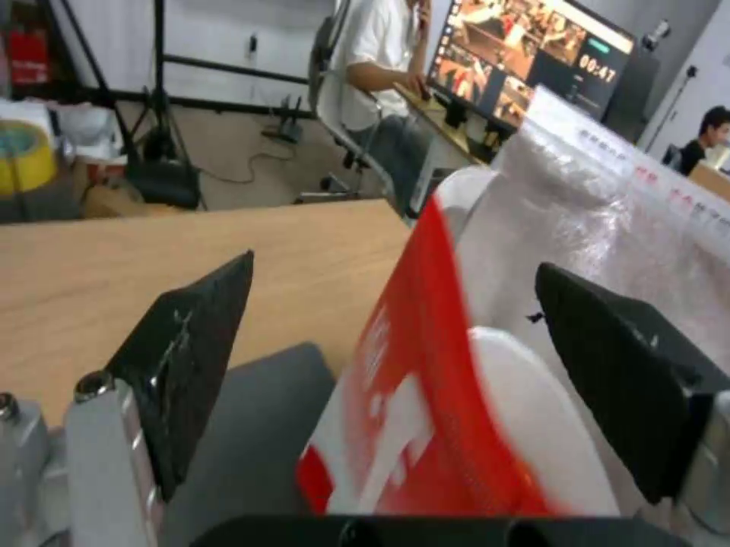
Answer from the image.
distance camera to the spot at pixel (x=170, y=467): 8.3 cm
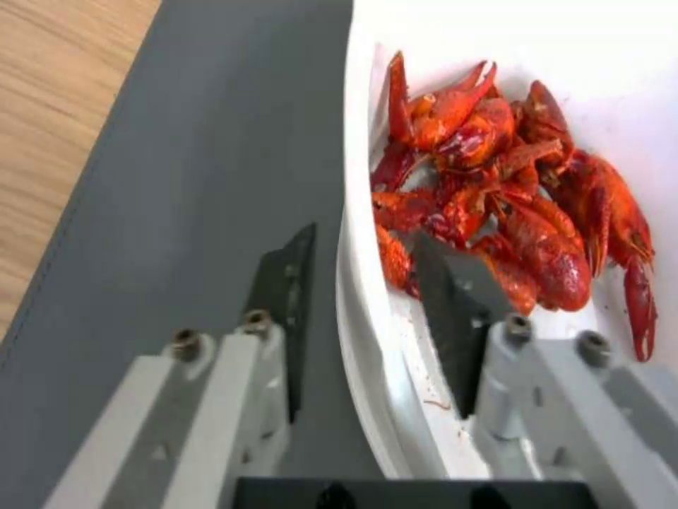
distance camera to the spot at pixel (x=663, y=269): 17.9 cm
